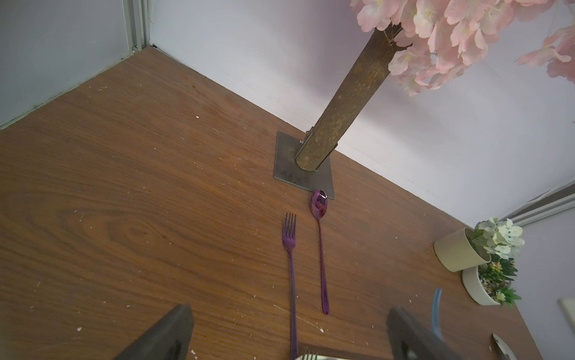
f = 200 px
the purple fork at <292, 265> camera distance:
0.332 meters.
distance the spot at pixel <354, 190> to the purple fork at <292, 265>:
0.296 meters.
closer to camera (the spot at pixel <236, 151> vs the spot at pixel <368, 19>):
The spot at pixel <368, 19>.
